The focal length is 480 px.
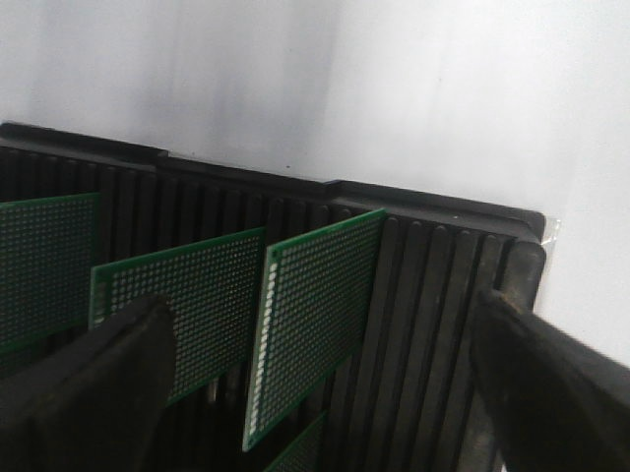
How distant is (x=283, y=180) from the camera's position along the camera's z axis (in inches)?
8.54

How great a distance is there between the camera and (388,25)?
221mm

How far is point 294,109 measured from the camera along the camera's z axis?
9.13 inches

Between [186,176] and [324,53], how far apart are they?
0.282 ft

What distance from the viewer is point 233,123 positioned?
0.238 metres

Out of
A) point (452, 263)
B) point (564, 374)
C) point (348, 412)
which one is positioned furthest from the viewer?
point (348, 412)

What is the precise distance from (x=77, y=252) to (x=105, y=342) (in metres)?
0.142

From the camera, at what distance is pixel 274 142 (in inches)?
9.25

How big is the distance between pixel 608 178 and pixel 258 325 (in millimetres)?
168

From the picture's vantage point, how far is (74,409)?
0.073m

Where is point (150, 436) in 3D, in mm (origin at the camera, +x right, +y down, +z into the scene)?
(-34, 45, 100)

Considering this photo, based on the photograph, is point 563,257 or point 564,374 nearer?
point 564,374

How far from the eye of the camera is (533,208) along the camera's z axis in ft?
0.710

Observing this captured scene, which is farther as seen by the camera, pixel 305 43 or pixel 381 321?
pixel 305 43

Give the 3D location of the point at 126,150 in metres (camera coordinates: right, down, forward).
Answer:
(-0.095, -0.032, 0.244)

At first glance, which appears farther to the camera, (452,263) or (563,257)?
(563,257)

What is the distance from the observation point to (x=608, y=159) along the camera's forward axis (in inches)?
8.23

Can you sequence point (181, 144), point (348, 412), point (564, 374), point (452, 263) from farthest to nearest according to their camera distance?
point (181, 144), point (348, 412), point (452, 263), point (564, 374)

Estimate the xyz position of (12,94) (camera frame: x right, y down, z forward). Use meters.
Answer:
(-0.160, -0.063, 0.257)

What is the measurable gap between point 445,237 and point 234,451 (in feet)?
0.453

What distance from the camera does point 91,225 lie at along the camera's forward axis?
0.701ft

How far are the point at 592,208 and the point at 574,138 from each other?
32mm

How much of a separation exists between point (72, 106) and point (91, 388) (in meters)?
0.214
